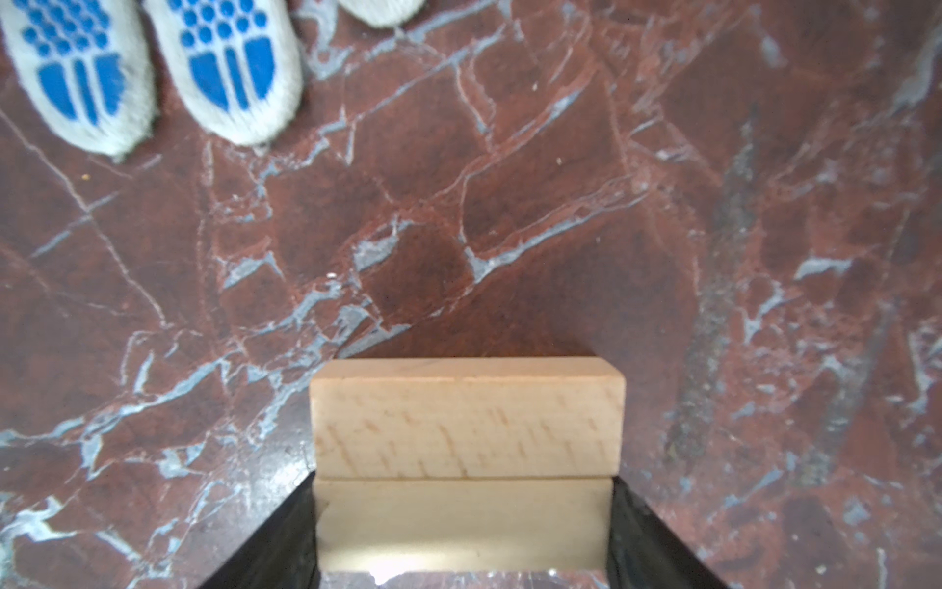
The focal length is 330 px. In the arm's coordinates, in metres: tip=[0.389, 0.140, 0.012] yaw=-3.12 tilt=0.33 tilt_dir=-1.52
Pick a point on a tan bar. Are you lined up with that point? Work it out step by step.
Tan bar: pixel (464, 521)
Going straight down, the gripper lands at: (455, 487)
Gap right in the picture ≈ 0.002 m
Gap up in the picture ≈ 0.001 m
Picture right, in the arm's axes = (cos(yaw), sin(yaw)) = (cos(-3.12), sin(-3.12)) = (-1.000, -0.022)
Picture up, in the arm's axes = (-sin(yaw), cos(yaw)) = (0.022, -1.000)
Move = gap right × picture right + gap up × picture up = 0.002 × (-1.000, -0.022) + 0.001 × (0.022, -1.000) = (-0.002, -0.001) m
Target = tip + move = (0.389, 0.140) + (-0.002, -0.001) = (0.387, 0.139) m
Distance to move = √((-0.002)² + (-0.001)²) = 0.002 m
Lined up (within 0.02 m)? 0.002 < 0.02, so yes
